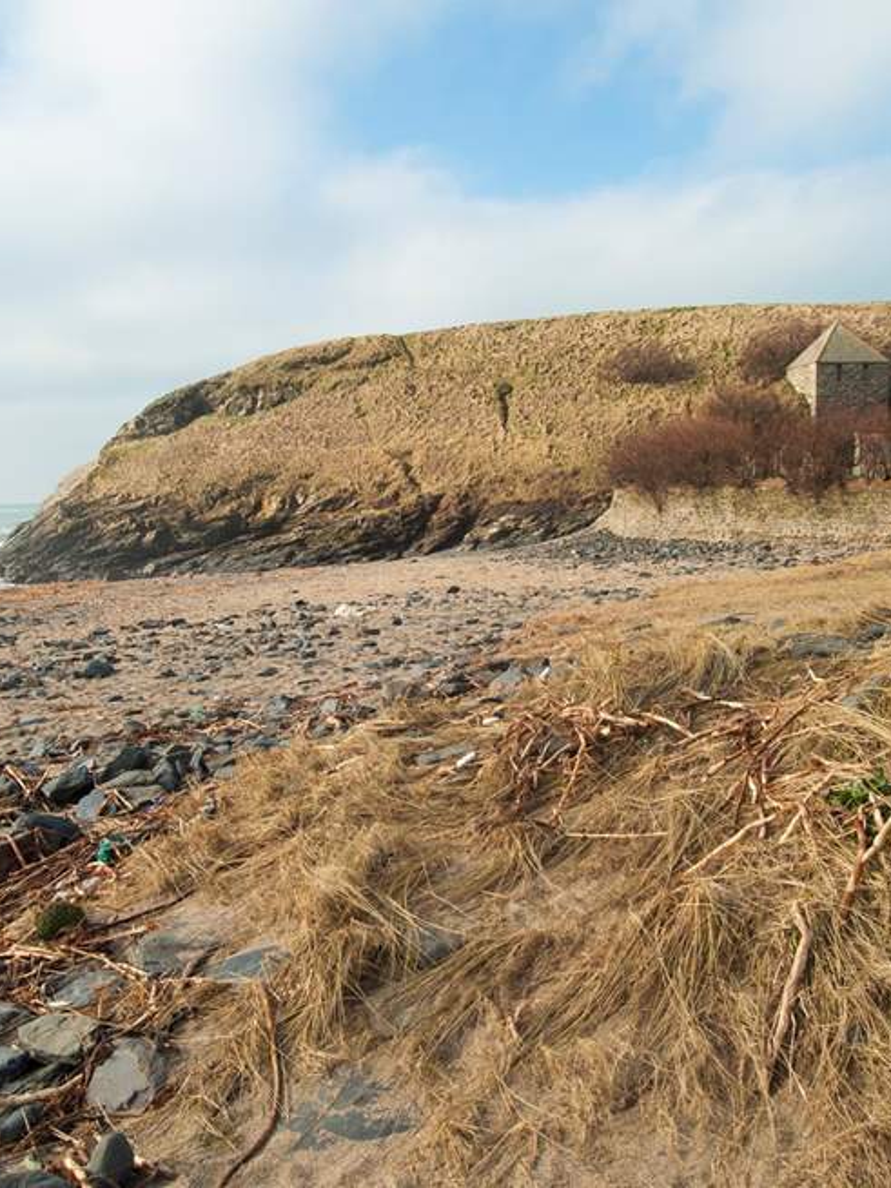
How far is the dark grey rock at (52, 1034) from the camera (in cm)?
243.2
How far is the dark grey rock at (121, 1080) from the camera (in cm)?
225.4
